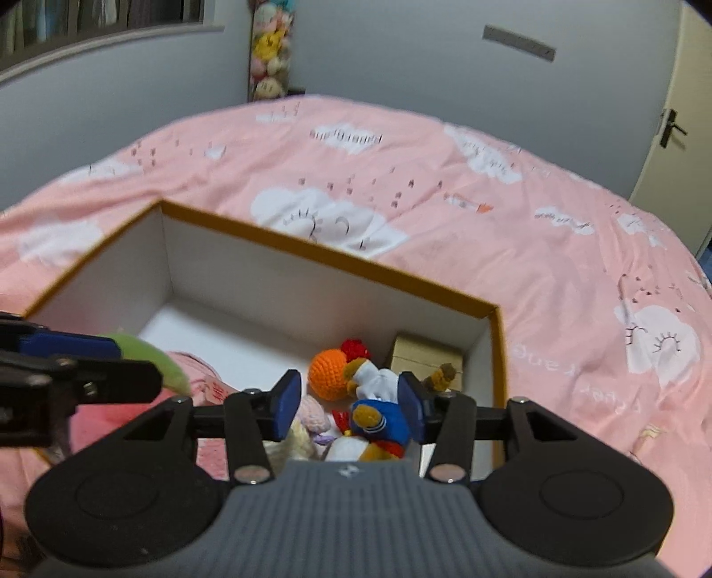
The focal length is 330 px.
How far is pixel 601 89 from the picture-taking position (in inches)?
47.75

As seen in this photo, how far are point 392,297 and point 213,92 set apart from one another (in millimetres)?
2054

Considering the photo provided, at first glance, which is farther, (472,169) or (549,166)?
(549,166)

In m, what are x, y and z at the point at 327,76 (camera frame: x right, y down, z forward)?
(-0.162, -1.467, 1.840)

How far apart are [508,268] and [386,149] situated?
0.451 metres

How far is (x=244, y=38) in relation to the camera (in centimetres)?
159.1

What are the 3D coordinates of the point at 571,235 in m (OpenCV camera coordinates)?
(0.444, -0.127, 0.561)

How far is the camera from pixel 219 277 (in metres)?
0.286

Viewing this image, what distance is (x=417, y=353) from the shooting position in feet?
0.849

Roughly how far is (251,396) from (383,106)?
2.174 meters

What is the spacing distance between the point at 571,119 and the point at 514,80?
0.408 m

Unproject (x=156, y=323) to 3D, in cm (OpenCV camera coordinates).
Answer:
(-19.8, 2.5, 29.5)

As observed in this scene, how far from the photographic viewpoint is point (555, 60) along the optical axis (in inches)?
49.51

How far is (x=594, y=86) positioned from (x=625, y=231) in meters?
1.386

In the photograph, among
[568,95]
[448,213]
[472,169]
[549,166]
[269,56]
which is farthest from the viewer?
[269,56]

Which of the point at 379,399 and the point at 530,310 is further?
the point at 530,310

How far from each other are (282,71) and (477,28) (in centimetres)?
127.5

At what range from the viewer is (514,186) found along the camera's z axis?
71.7 cm

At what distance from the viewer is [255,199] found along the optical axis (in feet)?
1.456

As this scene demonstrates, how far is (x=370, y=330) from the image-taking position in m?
0.281

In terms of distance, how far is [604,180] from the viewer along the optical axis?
4.994ft

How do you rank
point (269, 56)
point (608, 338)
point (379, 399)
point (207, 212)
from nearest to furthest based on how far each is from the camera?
point (379, 399), point (207, 212), point (608, 338), point (269, 56)

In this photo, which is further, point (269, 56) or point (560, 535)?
point (269, 56)
